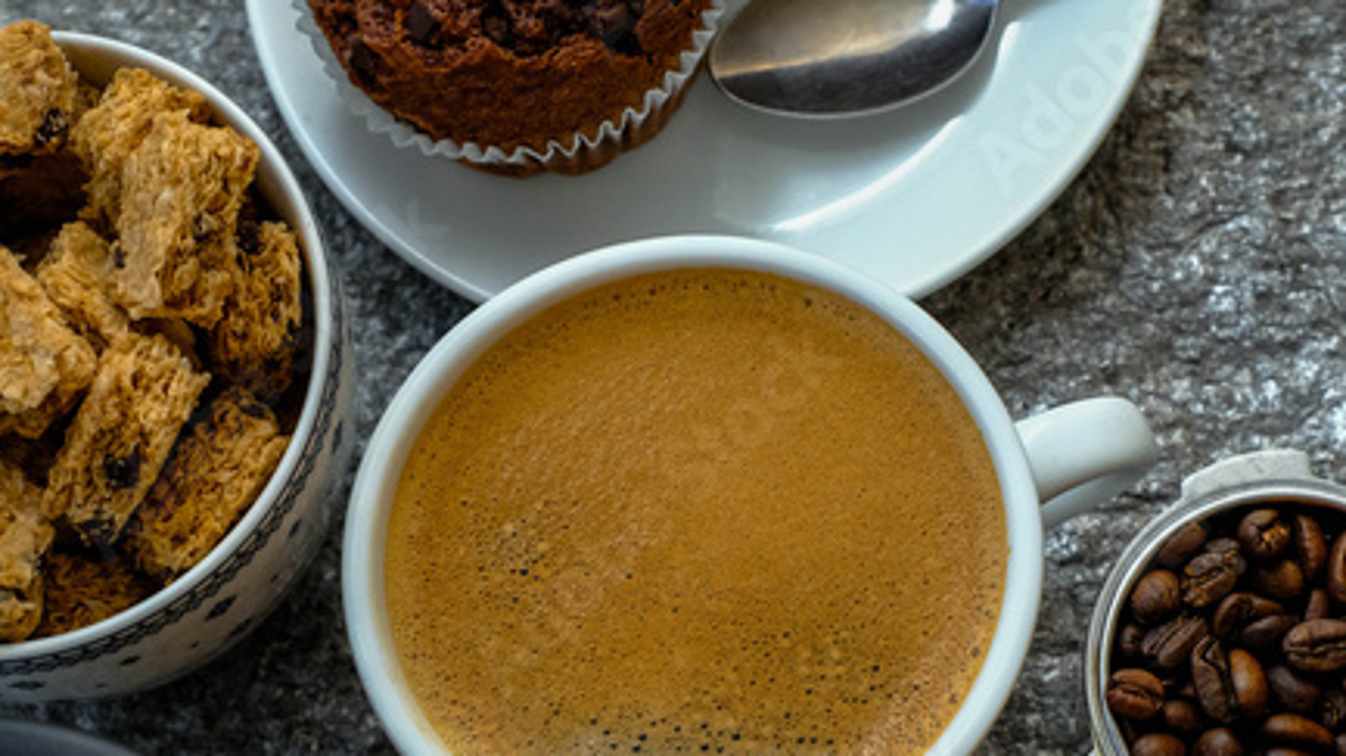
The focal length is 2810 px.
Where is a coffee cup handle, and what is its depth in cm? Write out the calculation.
Location: (1086, 455)
Edge pixels: (1036, 483), (1145, 418)
Size in pixels = √((1145 - 1036)² + (483 - 418)²) = 127 px
True size ≈ 1.9 cm
Distance from the camera = focal length × true size / size in pixels = 2810 × 1.9 / 127 = 42.0 cm
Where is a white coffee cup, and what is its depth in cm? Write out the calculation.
Location: (1027, 486)
Edge pixels: (355, 661), (1151, 455)
Size in pixels = √((1151 - 355)² + (661 - 455)²) = 822 px
True size ≈ 12.4 cm
Distance from the camera = focal length × true size / size in pixels = 2810 × 12.4 / 822 = 42.4 cm
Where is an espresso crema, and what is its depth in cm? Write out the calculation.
Location: (697, 564)
Edge pixels: (399, 645), (996, 477)
Size in pixels = √((996 - 399)² + (645 - 477)²) = 620 px
True size ≈ 9.5 cm
Distance from the camera = focal length × true size / size in pixels = 2810 × 9.5 / 620 = 43.1 cm
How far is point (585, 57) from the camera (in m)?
0.467
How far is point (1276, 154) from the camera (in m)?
0.508
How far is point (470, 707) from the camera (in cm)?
43.0
